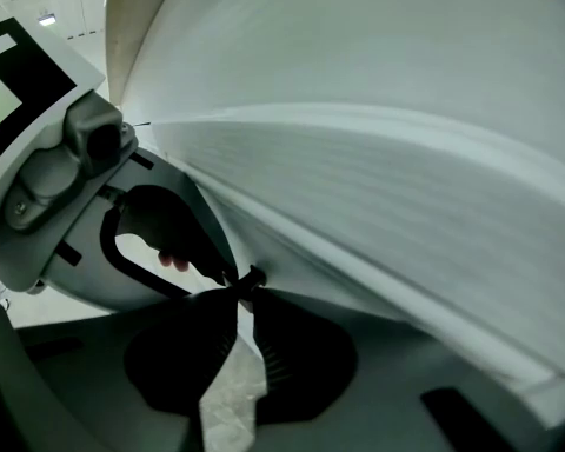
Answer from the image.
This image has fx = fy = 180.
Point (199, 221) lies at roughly 0.107 m from the camera.
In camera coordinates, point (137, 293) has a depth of 0.064 m.
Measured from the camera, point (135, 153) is 0.079 m away.
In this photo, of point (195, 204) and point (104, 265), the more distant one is point (195, 204).
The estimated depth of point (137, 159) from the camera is 0.081 m.
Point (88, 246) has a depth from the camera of 0.051 m.
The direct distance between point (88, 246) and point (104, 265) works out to 0.011 m.
